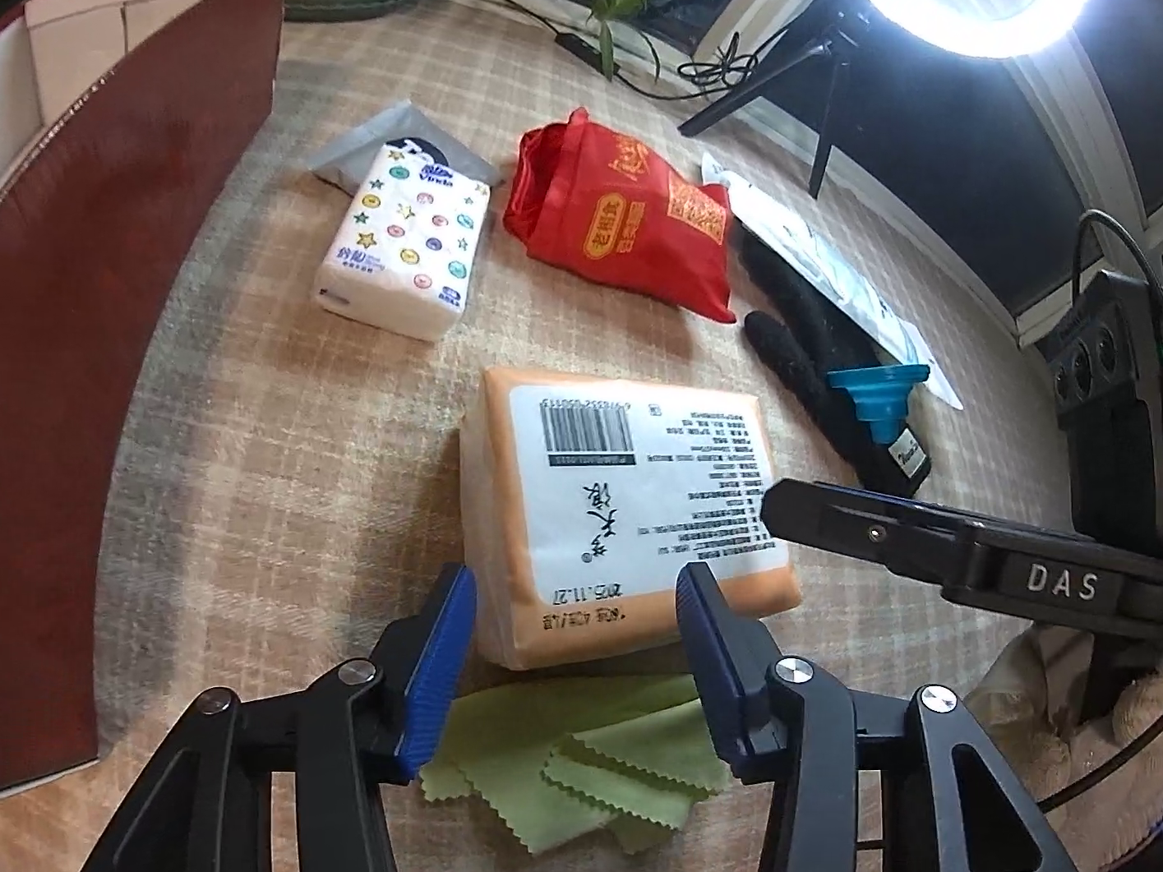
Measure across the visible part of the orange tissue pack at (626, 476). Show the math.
Physical size ≈ 8.2 cm
Opposite edges: (620, 380), (639, 653)
Size in pixels = √((639 − 620)² + (653 − 380)²) = 274 px
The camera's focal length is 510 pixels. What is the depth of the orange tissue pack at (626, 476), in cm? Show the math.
Depth = focal length × physical size ÷ size in pixels = 510 × 8.2 ÷ 274 = 15.3 cm
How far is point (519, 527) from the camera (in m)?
0.126
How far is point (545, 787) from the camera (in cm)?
13.0
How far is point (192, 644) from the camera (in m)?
0.110
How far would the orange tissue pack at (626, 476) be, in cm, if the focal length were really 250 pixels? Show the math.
Depth = focal length × physical size ÷ size in pixels = 250 × 8.2 ÷ 274 = 7.5 cm
